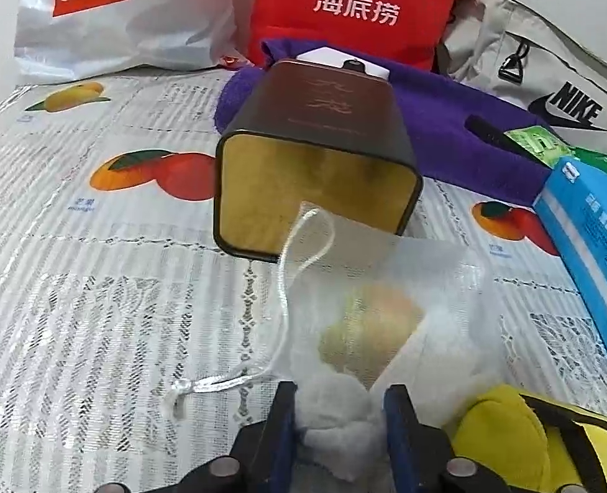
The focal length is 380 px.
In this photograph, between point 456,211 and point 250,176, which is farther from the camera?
point 456,211

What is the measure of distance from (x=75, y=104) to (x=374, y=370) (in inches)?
12.86

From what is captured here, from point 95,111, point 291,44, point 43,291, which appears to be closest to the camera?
point 43,291

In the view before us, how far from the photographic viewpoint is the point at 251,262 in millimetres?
173

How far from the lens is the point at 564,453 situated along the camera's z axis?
0.096 meters

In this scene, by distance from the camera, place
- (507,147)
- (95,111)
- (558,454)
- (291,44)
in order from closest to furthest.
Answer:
1. (558,454)
2. (95,111)
3. (507,147)
4. (291,44)

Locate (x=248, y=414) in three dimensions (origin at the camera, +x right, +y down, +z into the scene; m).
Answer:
(-0.019, 0.055, 0.117)

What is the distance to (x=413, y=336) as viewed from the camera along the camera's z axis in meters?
0.141

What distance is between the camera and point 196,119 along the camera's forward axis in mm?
277

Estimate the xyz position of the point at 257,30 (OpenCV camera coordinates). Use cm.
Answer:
(-5.8, -25.4, 39.5)

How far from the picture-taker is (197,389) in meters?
0.121

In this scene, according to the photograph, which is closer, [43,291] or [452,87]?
[43,291]

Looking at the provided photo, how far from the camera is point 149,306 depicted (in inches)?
5.70

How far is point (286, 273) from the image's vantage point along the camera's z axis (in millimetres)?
158

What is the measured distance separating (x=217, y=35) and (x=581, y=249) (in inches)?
15.51

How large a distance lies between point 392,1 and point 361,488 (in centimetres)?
46.0

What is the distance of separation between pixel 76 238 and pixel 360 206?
0.136 m

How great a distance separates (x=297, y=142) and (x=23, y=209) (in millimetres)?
164

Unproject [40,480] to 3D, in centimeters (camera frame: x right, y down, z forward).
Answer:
(-8.7, 6.9, 8.3)

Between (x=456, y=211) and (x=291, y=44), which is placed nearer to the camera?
(x=456, y=211)

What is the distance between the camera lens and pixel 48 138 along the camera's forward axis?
23.5 centimetres

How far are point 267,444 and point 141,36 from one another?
0.371 m

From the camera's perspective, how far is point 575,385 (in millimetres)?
144
